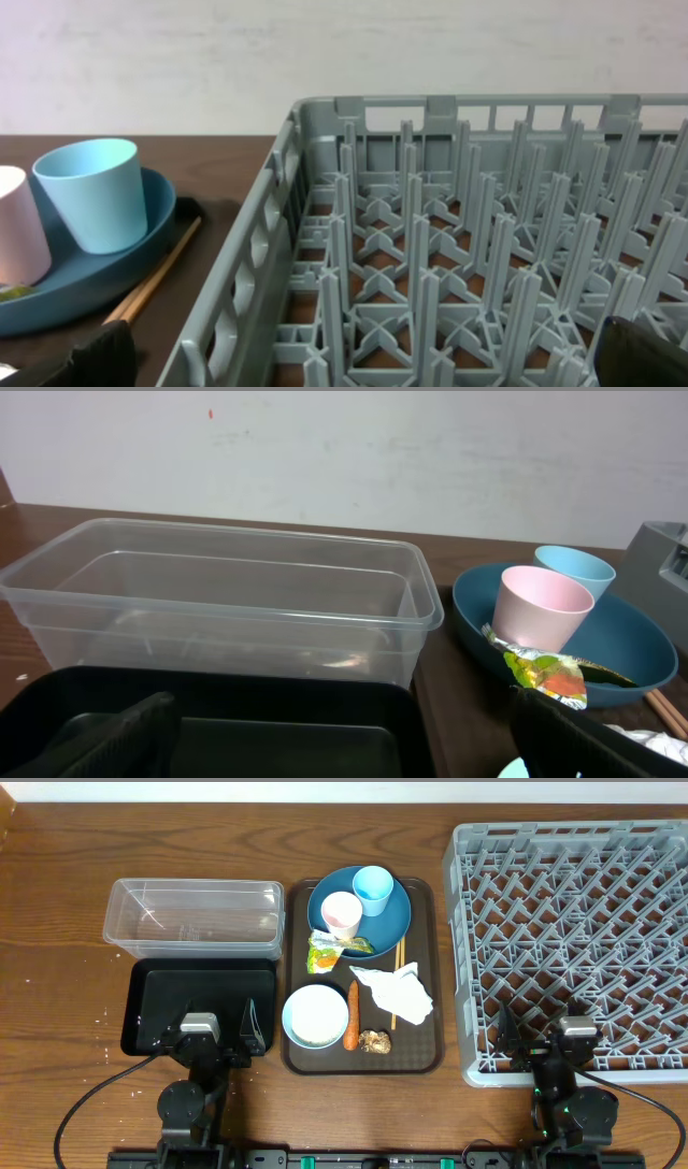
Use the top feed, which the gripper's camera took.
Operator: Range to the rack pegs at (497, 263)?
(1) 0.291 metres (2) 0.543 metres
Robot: (1)
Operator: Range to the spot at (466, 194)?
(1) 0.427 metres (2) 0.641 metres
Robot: (1)
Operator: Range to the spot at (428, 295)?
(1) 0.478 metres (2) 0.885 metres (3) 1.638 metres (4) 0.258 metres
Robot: (4)
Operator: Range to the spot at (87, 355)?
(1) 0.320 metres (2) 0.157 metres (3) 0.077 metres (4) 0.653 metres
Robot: (3)
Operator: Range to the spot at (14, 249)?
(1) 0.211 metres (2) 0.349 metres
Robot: (2)
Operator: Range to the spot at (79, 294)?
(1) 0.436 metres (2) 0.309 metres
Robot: (2)
